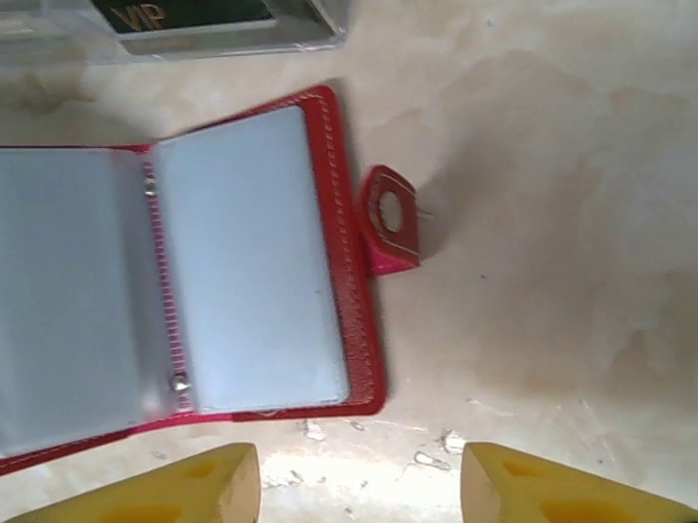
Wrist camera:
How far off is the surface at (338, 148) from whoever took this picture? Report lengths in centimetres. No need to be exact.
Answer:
16 cm.
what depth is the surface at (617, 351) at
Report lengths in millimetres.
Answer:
138 mm.
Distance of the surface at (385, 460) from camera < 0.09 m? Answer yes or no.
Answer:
No.
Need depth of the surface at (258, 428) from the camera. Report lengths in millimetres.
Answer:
182 mm.
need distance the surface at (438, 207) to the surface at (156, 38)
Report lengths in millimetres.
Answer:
118 mm.
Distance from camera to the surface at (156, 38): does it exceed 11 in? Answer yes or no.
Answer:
No.
